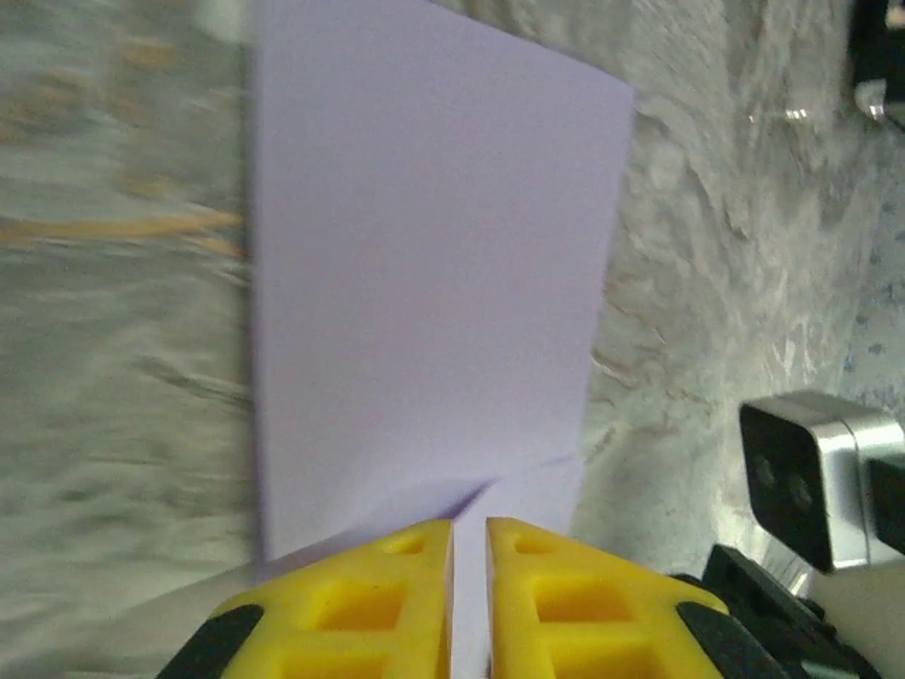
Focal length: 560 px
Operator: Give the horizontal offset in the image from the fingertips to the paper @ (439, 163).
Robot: Left: 6 millimeters
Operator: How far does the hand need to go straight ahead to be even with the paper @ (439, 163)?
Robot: 41 millimeters
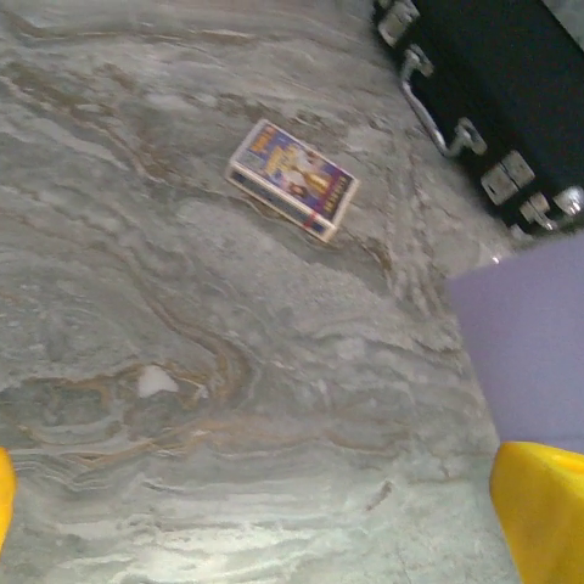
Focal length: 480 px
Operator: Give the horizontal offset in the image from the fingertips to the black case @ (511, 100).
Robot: Right: 224 millimeters
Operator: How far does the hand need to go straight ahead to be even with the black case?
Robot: 370 millimeters
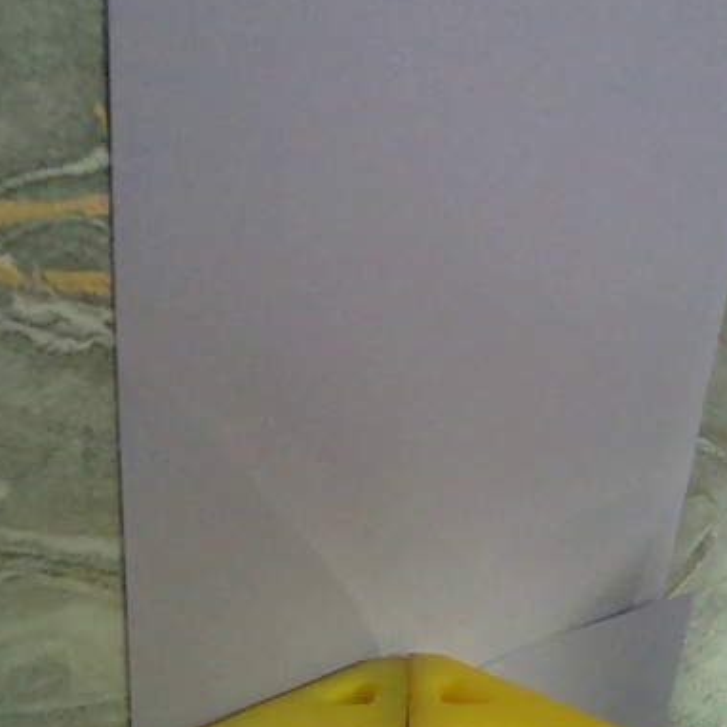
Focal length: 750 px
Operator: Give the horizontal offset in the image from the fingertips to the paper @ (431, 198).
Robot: Right: 3 millimeters
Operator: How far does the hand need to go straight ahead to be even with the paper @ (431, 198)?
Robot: 11 millimeters
